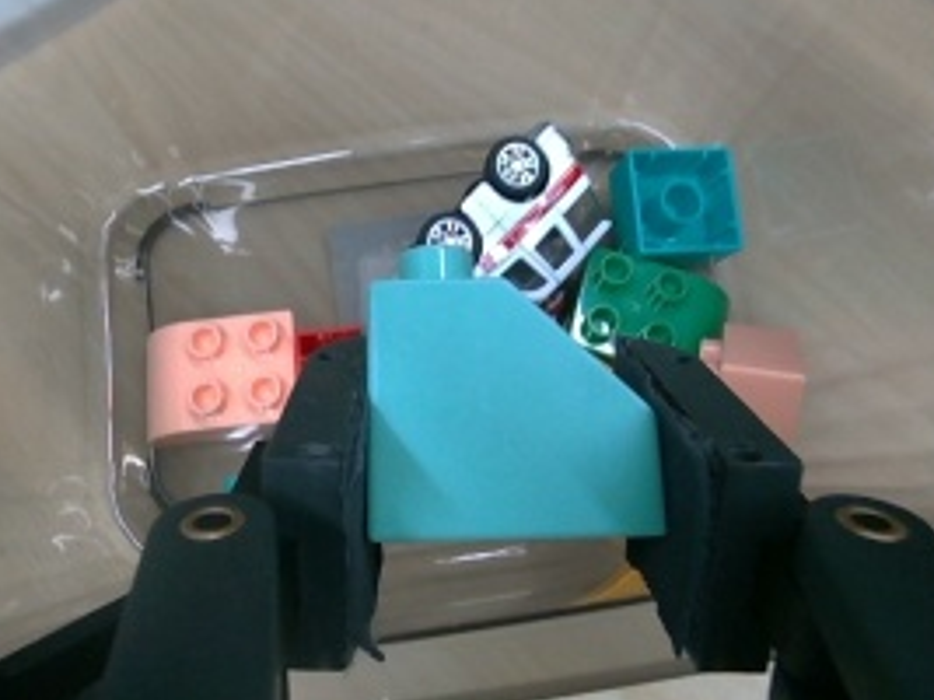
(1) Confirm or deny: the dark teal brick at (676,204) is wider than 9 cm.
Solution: No
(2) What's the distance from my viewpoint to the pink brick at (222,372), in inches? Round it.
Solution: 8
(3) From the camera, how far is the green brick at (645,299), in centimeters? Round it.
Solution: 22
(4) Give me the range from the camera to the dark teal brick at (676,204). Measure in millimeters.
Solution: 225
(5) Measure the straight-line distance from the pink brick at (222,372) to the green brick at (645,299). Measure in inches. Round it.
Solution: 5
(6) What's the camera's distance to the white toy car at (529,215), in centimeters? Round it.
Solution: 20
